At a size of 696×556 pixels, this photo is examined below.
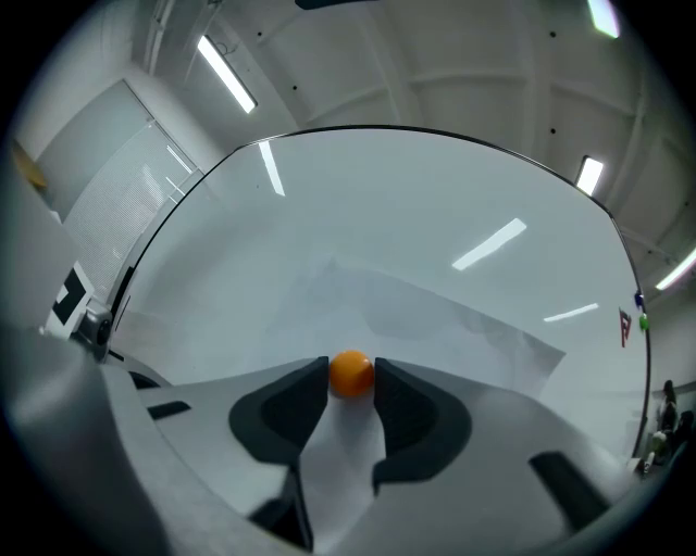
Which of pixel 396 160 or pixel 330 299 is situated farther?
pixel 396 160

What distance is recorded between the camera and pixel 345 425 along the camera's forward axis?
0.283ft

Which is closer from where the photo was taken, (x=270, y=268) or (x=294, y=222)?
(x=270, y=268)

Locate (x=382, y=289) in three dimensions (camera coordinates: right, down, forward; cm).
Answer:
(2.5, 1.0, 12.7)

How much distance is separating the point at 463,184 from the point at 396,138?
0.186 metres

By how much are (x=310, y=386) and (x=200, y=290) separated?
19.0cm

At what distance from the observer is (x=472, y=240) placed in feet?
0.438

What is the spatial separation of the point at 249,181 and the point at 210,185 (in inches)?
8.69

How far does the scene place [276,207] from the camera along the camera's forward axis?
20.5cm

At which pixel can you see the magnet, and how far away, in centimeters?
(350,373), 10.4 centimeters

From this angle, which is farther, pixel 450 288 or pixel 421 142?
pixel 421 142

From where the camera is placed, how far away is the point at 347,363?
0.348 feet

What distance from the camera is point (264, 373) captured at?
118 millimetres

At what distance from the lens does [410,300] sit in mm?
119

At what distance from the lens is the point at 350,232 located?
0.524 feet

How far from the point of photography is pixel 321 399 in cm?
9.2

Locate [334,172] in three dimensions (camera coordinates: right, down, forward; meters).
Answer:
(-0.024, -0.159, 0.223)

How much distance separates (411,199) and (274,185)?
21.9 centimetres
